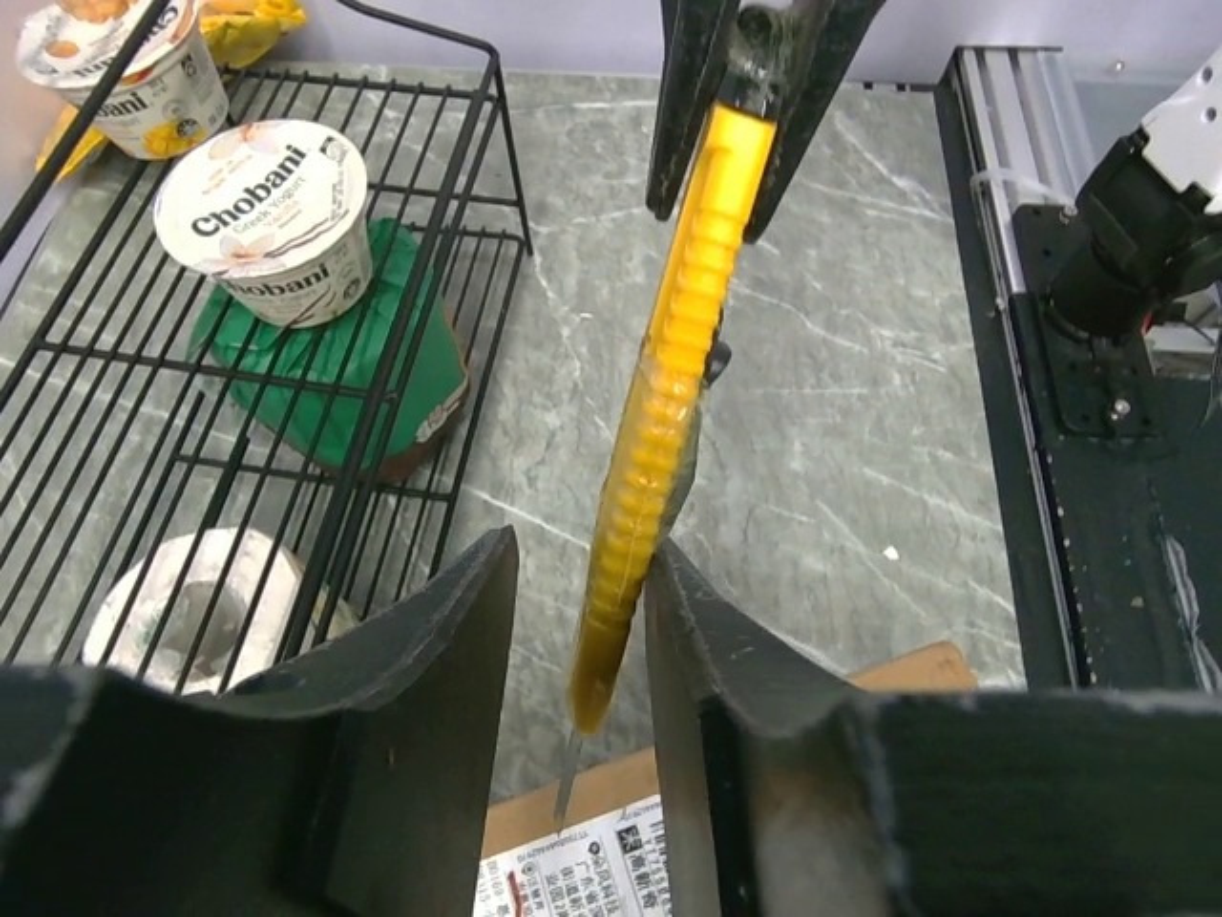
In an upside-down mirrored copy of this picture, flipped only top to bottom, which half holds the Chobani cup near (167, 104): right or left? Left
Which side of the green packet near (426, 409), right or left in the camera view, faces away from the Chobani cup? Right
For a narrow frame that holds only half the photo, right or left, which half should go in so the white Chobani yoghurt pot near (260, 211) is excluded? Right
